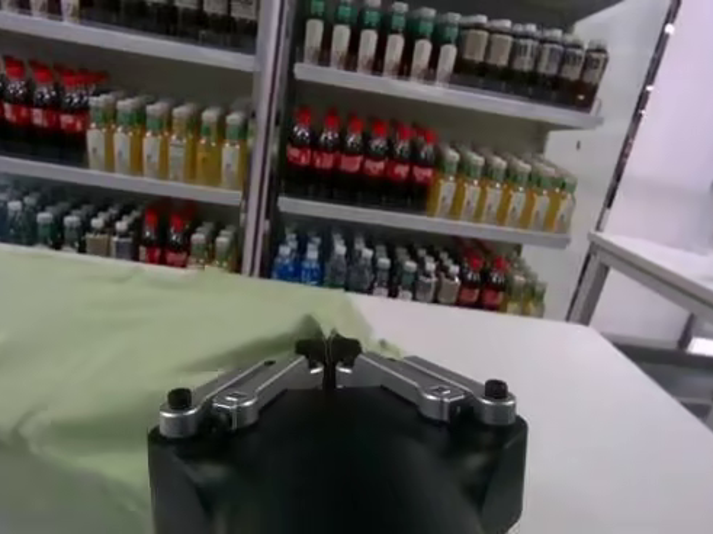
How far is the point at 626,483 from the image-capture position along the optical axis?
1.153 ft

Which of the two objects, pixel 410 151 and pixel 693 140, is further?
pixel 693 140

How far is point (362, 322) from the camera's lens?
1.664 feet

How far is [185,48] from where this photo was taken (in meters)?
1.215

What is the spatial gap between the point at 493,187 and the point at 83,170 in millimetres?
1134

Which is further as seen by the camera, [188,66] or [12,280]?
[188,66]

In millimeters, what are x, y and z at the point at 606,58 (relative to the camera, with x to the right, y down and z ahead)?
(680, -567, 1334)

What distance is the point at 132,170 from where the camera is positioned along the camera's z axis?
130.8 centimetres

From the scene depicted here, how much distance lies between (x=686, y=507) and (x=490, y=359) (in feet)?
0.644

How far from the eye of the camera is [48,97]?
1.238 m

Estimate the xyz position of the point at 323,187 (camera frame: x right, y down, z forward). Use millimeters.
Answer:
(-97, -226, 1384)

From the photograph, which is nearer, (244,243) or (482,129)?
(244,243)

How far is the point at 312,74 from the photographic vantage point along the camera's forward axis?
49.52 inches

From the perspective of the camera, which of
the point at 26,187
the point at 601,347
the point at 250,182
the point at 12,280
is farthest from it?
the point at 26,187

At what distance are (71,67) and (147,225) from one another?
1.916ft

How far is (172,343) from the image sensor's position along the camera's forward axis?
16.05 inches

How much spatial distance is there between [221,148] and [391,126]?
20.30 inches

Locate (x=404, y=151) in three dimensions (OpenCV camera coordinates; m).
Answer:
(0.134, -0.325, 1.367)

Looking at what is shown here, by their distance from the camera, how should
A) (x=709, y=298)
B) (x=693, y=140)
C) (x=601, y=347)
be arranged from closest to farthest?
1. (x=601, y=347)
2. (x=709, y=298)
3. (x=693, y=140)

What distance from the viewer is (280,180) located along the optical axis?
131.6cm

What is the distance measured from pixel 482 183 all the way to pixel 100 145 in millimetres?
1066

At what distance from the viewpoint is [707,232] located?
1.286 m

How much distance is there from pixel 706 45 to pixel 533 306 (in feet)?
4.405
